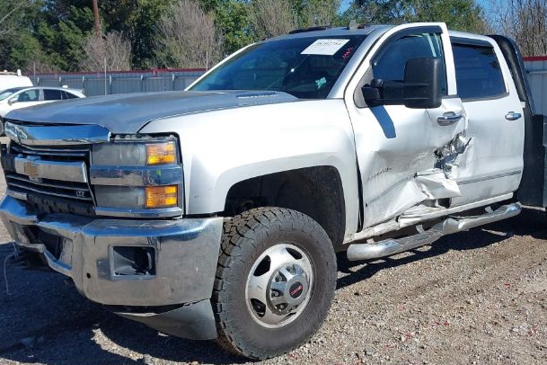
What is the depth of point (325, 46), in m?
4.660
